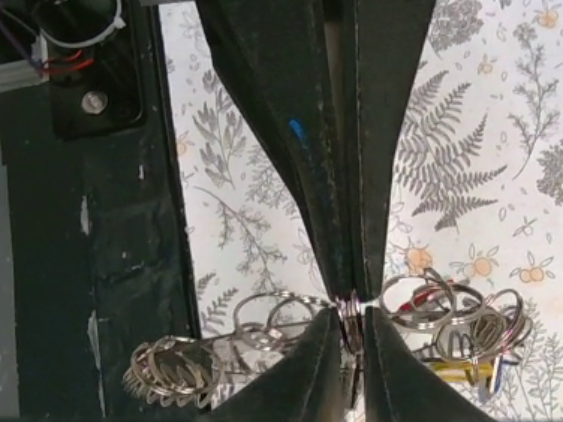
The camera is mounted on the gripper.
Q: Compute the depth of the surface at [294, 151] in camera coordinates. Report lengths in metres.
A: 0.124 metres
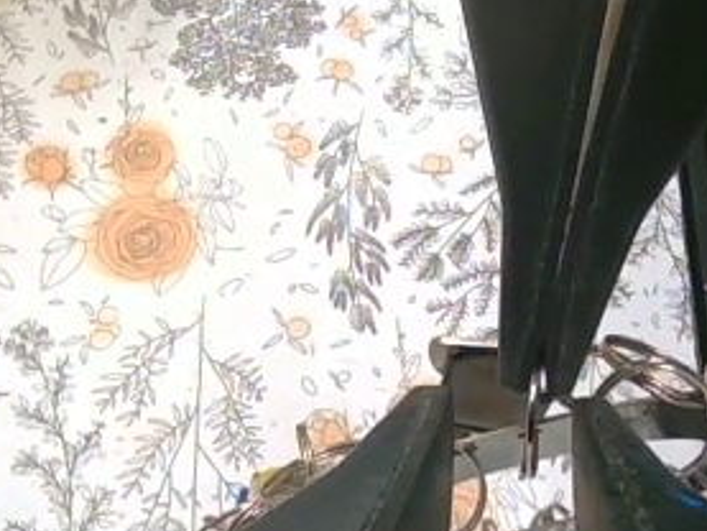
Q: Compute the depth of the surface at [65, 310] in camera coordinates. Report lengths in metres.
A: 0.425 metres
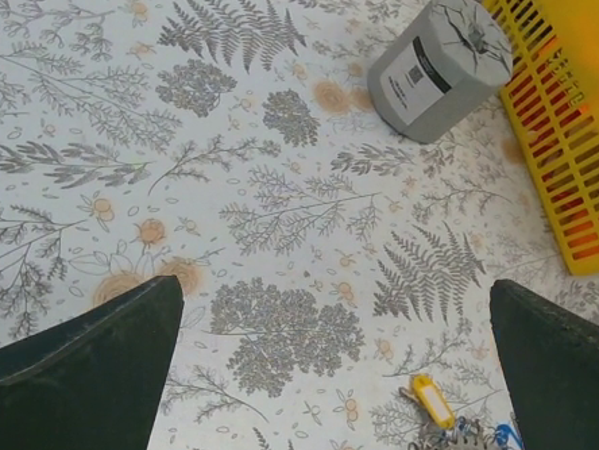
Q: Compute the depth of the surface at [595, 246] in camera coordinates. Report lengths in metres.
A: 0.559 metres
